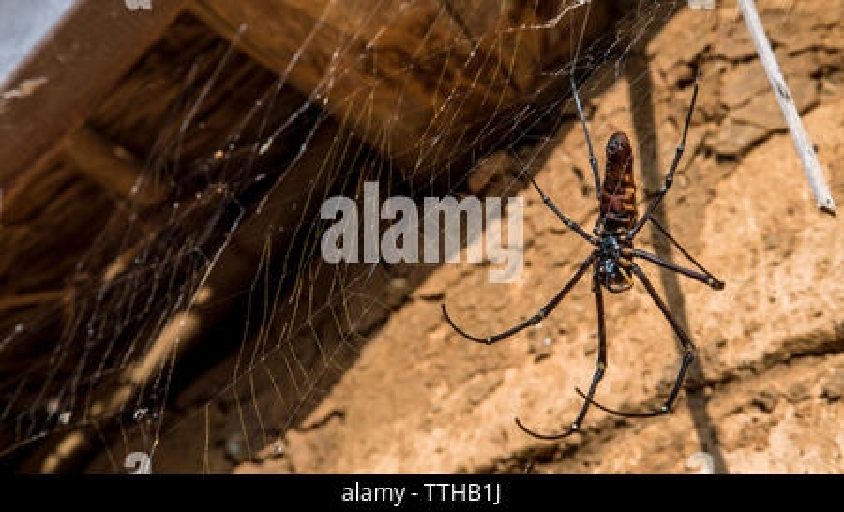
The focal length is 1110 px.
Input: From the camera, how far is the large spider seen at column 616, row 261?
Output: approx. 15.6in
